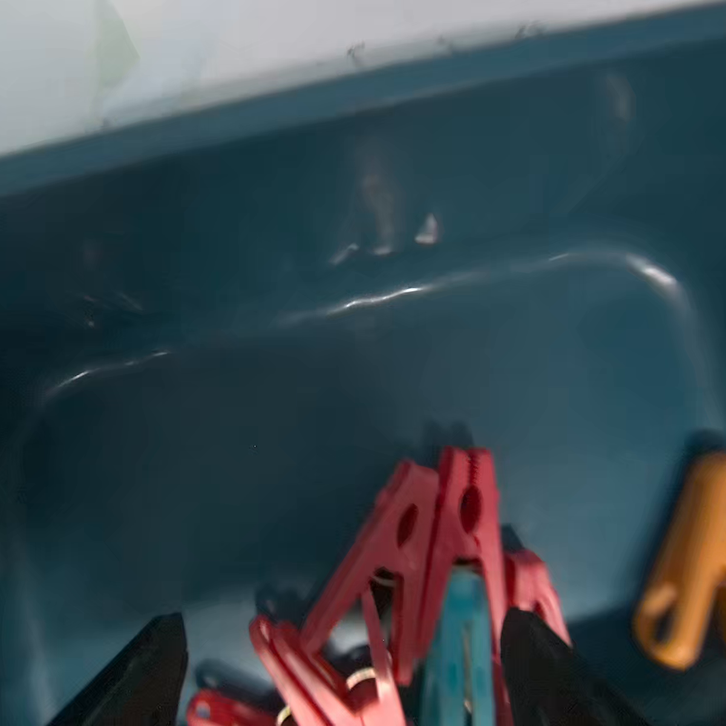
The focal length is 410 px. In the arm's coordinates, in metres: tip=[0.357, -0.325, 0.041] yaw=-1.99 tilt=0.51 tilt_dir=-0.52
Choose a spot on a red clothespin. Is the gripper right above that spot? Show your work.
Red clothespin: at (325, 702)
Where the gripper would land: (340, 587)
Offset right in the image ≈ -0.004 m
Offset up in the image ≈ -0.028 m
Image right, in the arm's axes = (cos(yaw), sin(yaw)) = (cos(-1.99), sin(-1.99)) = (-0.407, -0.913)
Image up, in the arm's axes = (-sin(yaw), cos(yaw)) = (0.913, -0.407)
Move = offset right * image right + offset up * image up = -0.004 * (-0.407, -0.913) + (-0.028) * (0.913, -0.407) = (-0.024, 0.015) m
New position = tip + move = (0.357, -0.325) + (-0.024, 0.015) = (0.333, -0.310) m
Length of the move = sqrt((-0.024)^2 + 0.015^2) = 0.028 m
Lined up (within 0.02 m)? 0.028 >= 0.02, so no
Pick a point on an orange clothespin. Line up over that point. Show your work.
Orange clothespin: at (720, 558)
Where the gripper would land: (340, 587)
Offset right in the image ≈ 0.102 m
Offset up in the image ≈ 0.007 m
Image right, in the arm's axes = (cos(yaw), sin(yaw)) = (cos(-1.99), sin(-1.99)) = (-0.407, -0.913)
Image up, in the arm's axes = (-sin(yaw), cos(yaw)) = (0.913, -0.407)
Move = offset right * image right + offset up * image up = 0.102 * (-0.407, -0.913) + 0.007 * (0.913, -0.407) = (-0.035, -0.096) m
New position = tip + move = (0.357, -0.325) + (-0.035, -0.096) = (0.322, -0.421) m
Length of the move = sqrt((-0.035)^2 + (-0.096)^2) = 0.102 m
Lined up before moving (within 0.02 m)? 0.102 >= 0.02, so no
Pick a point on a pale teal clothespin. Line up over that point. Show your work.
Pale teal clothespin: at (458, 663)
Where the gripper would land: (340, 587)
Offset right in the image ≈ 0.031 m
Offset up in the image ≈ -0.018 m
Image right, in the arm's axes = (cos(yaw), sin(yaw)) = (cos(-1.99), sin(-1.99)) = (-0.407, -0.913)
Image up, in the arm's axes = (-sin(yaw), cos(yaw)) = (0.913, -0.407)
Move = offset right * image right + offset up * image up = 0.031 * (-0.407, -0.913) + (-0.018) * (0.913, -0.407) = (-0.029, -0.021) m
New position = tip + move = (0.357, -0.325) + (-0.029, -0.021) = (0.328, -0.346) m
Length of the move = sqrt((-0.029)^2 + (-0.021)^2) = 0.036 m
Lined up before moving (within 0.02 m)? 0.036 >= 0.02, so no
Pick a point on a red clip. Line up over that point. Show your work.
Red clip: at (526, 573)
Where the gripper would land: (340, 587)
Offset right in the image ≈ 0.052 m
Offset up in the image ≈ 0.002 m
Image right, in the arm's axes = (cos(yaw), sin(yaw)) = (cos(-1.99), sin(-1.99)) = (-0.407, -0.913)
Image up, in the arm's axes = (-sin(yaw), cos(yaw)) = (0.913, -0.407)
Move = offset right * image right + offset up * image up = 0.052 * (-0.407, -0.913) + 0.002 * (0.913, -0.407) = (-0.019, -0.048) m
New position = tip + move = (0.357, -0.325) + (-0.019, -0.048) = (0.338, -0.373) m
Length of the move = sqrt((-0.019)^2 + (-0.048)^2) = 0.052 m
Lined up before moving (within 0.02 m)? 0.052 >= 0.02, so no
